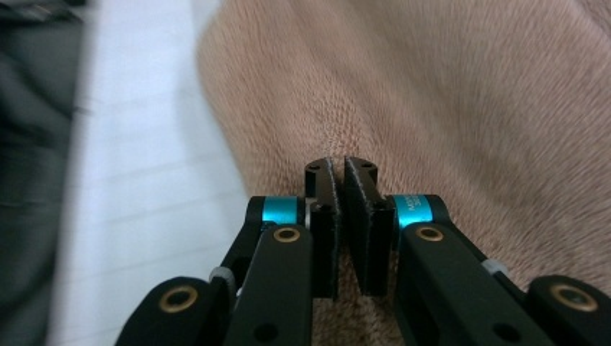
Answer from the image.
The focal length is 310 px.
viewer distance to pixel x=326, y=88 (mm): 131
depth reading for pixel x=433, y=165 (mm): 116
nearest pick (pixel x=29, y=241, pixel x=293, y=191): pixel x=293, y=191
